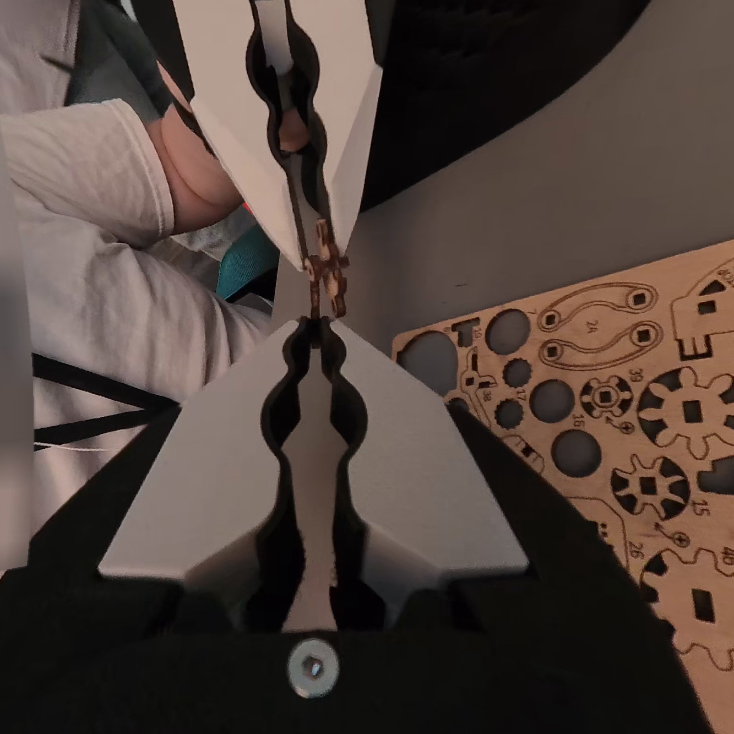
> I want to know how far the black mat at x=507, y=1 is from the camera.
16.7 cm
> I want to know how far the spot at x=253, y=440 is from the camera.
8.5 cm
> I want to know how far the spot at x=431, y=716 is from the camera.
4.8 cm
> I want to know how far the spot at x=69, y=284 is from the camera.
30.7 cm
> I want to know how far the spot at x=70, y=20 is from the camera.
77.5 cm
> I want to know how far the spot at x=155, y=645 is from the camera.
5.0 cm
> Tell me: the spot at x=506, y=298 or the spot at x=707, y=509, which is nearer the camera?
the spot at x=707, y=509
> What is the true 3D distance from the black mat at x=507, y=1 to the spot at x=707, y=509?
17.7 cm
